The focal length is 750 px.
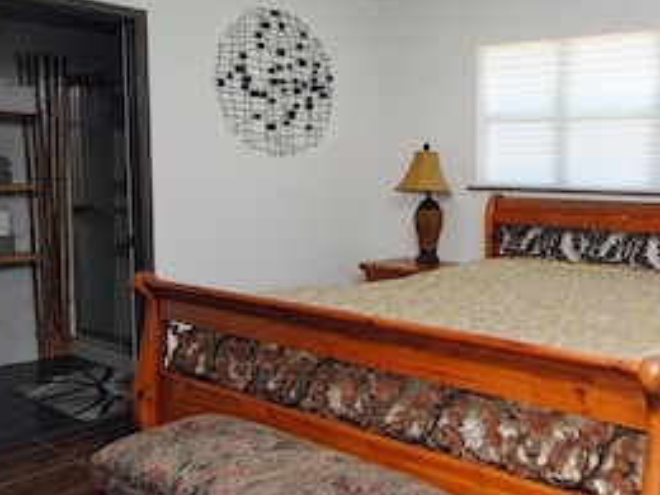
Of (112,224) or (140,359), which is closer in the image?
(140,359)

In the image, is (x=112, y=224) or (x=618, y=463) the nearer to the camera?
(x=618, y=463)

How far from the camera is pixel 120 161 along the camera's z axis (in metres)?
5.37

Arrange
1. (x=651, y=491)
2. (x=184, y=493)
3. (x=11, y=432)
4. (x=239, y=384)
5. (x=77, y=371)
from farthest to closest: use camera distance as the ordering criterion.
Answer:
(x=77, y=371)
(x=11, y=432)
(x=239, y=384)
(x=184, y=493)
(x=651, y=491)

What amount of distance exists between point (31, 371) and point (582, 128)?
3.91m

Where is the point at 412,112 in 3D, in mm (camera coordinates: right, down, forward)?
(591, -932, 5116)

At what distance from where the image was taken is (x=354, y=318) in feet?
7.36

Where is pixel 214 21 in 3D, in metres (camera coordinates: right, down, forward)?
(-0.61, -1.29, 4.44)

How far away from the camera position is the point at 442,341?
77.5 inches

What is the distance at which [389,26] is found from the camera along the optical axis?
5214 mm

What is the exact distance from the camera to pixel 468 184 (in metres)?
4.83

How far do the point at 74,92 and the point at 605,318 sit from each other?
170 inches

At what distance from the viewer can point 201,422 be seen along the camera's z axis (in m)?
2.57

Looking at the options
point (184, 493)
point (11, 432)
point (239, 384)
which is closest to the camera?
point (184, 493)

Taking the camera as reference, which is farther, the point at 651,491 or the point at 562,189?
the point at 562,189

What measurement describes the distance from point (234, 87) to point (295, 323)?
241 cm

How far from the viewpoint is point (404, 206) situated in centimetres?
525

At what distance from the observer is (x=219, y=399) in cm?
284

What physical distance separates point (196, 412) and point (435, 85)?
2.88 meters

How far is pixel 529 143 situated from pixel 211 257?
2014 mm

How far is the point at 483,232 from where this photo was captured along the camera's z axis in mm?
4701

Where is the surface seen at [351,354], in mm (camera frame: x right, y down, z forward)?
(84, 322, 2334)

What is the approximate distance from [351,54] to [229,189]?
1306 mm
